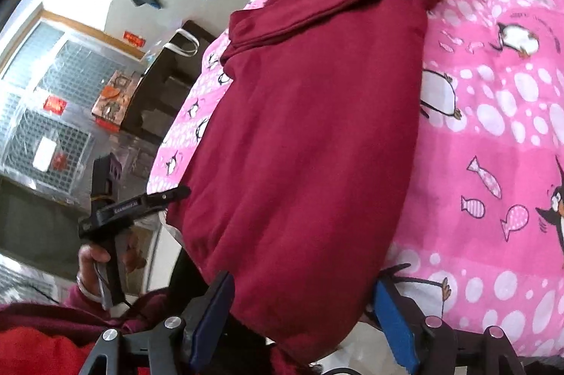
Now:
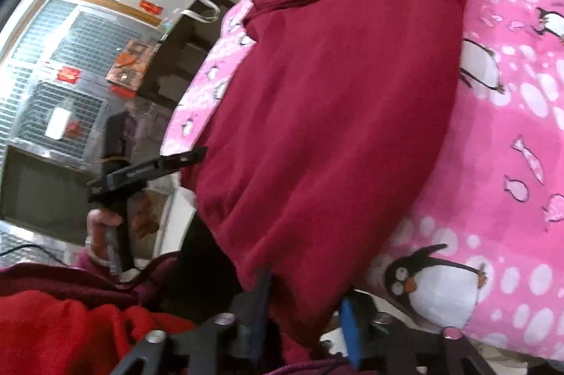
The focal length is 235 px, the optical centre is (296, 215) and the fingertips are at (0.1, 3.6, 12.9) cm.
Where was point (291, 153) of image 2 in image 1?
[269, 193]
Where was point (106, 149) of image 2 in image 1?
[94, 189]
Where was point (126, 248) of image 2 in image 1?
[116, 284]
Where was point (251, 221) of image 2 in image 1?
[233, 258]
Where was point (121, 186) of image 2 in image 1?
[108, 221]
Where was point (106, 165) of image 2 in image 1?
[95, 203]
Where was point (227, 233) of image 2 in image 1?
[212, 269]
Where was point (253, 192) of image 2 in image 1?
[234, 230]
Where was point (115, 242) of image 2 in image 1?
[106, 278]
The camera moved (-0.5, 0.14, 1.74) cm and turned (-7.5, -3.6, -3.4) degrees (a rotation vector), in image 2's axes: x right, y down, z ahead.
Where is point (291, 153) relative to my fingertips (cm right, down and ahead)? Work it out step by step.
In image 1: (269, 193)
Lens distortion: small
With the camera's turn undone = (269, 193) rotated by (7.5, 3.6, 3.4) degrees = (286, 160)
Parallax in y = 160 − 153 = 7 px, too small to triangulate
Estimated depth ≈ 14.4 cm
Right of the camera = (x − centre x) × depth / focal length = (291 − 296) × 14.4 / 235 = -0.3 cm
Down from the camera = (y − centre y) × depth / focal length = (153 − 215) × 14.4 / 235 = -3.8 cm
Offset = (right, down, depth) − fingertips = (-0.3, -3.8, 14.4) − (0.1, 3.6, 12.9) = (-0.4, -7.4, 1.5) cm
Between the fingers? no
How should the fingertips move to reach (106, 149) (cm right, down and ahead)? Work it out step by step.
In image 1: (94, 189)
Lens distortion: too large to triangulate
Estimated depth ≈ 20.2 cm
Right of the camera ≈ -22.6 cm
Down from the camera ≈ -7.8 cm
Offset = (right, down, depth) − fingertips = (-22.6, -7.8, 20.2) − (0.1, 3.6, 12.9) = (-22.7, -11.4, 7.3) cm
Between the fingers? no
